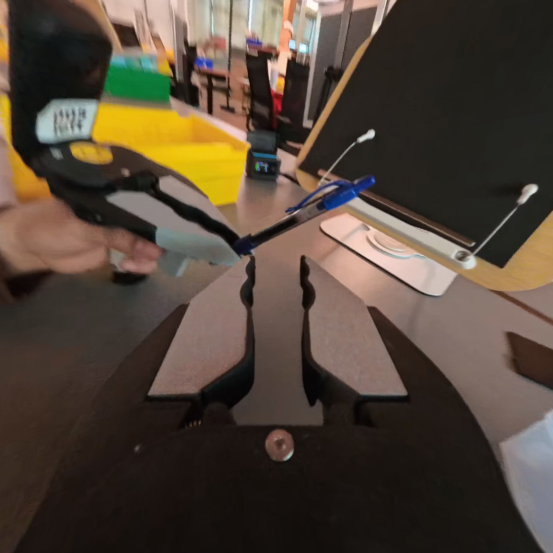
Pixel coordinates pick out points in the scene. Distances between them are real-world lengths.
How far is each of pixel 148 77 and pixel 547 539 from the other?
1.468 m

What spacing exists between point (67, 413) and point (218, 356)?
0.169m

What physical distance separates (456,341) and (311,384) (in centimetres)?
29.8

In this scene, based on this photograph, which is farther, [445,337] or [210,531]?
[445,337]

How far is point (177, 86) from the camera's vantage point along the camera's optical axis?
1.644 metres

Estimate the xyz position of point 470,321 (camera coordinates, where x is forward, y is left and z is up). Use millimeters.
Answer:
(316, -260, -62)

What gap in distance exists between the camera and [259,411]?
0.187 meters

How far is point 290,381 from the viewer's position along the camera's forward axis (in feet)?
0.687

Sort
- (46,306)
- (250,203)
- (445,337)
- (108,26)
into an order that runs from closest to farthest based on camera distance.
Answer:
(46,306) → (445,337) → (250,203) → (108,26)

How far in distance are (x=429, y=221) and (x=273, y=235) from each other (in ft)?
0.715

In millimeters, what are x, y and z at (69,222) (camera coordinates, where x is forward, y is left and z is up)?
(191, 163, 41)

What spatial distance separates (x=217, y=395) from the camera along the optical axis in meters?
0.065

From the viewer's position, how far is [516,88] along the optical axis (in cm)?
25.5

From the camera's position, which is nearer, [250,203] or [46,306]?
[46,306]

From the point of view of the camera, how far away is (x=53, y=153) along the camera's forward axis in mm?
170

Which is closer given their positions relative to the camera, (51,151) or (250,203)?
(51,151)

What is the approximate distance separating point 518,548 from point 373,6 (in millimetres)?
941

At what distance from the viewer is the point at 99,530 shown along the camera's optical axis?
3.8cm

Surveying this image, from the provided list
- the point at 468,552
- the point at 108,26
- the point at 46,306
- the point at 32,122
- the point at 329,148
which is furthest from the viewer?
the point at 108,26

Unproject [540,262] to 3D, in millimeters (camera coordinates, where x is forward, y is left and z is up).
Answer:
(235, -263, 13)

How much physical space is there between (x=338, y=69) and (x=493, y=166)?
2.172ft

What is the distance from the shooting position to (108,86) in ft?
3.140

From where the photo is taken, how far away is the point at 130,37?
3369 mm
